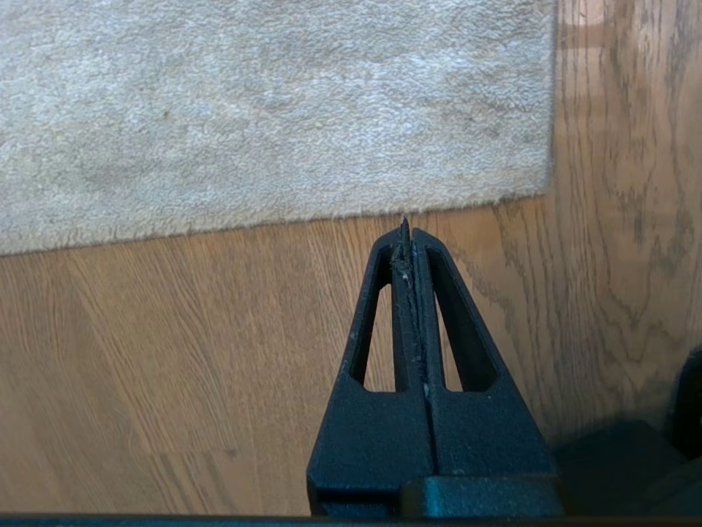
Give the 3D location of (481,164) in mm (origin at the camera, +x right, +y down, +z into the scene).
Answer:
(115, -87, 413)

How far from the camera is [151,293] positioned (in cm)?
51.5

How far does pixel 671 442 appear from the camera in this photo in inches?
21.07

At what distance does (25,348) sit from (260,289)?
0.298 metres

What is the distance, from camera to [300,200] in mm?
449

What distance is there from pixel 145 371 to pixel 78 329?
0.285ft

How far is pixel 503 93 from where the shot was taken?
0.393 m

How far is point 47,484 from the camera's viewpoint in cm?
63.8

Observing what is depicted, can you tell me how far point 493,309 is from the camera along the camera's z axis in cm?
49.5

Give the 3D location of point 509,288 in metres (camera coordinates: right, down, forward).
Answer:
(0.164, 0.026, 0.485)

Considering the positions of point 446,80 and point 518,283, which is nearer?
point 446,80

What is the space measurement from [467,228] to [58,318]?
0.461 m

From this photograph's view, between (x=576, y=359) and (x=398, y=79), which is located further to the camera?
(x=576, y=359)

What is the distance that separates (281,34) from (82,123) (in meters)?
0.202

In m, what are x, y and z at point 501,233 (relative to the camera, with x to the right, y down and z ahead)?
(0.149, -0.029, 0.464)

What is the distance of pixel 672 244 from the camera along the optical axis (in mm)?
453

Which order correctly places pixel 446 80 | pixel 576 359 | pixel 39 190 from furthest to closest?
1. pixel 576 359
2. pixel 39 190
3. pixel 446 80

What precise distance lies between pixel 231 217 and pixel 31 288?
0.253 m

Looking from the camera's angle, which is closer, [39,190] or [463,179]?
[463,179]

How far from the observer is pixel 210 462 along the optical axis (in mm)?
602

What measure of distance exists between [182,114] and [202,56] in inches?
2.10

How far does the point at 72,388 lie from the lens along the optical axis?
0.576 meters

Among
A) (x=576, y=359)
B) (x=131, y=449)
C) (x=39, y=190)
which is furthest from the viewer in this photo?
(x=131, y=449)
